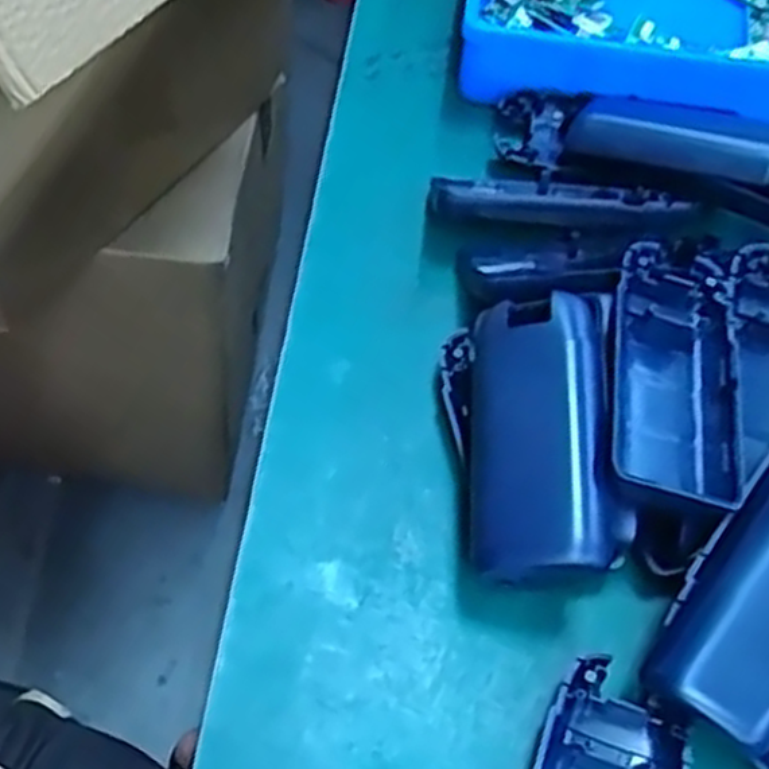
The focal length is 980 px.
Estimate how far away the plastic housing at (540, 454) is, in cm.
34.9
